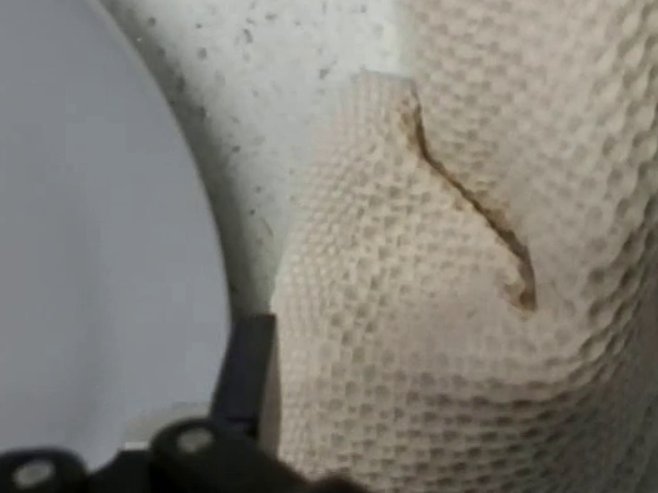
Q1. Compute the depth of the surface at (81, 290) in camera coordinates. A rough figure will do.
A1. Around 9 in.

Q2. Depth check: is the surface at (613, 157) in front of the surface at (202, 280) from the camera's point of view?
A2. Yes.

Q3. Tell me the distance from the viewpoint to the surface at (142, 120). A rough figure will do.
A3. Around 9 in.

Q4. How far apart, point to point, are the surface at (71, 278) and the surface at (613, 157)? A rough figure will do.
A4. Around 5 in.

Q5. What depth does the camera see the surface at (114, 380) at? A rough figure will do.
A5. Around 10 in.

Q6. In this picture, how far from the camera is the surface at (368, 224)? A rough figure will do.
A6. Around 8 in.

